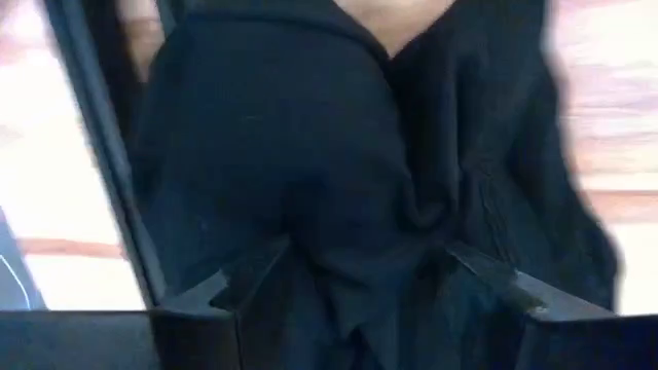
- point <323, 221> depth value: 4.7 inches
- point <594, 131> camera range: 5.1 inches
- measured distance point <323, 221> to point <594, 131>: 4.4 inches
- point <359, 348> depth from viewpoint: 5.0 inches
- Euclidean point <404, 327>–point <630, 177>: 4.2 inches
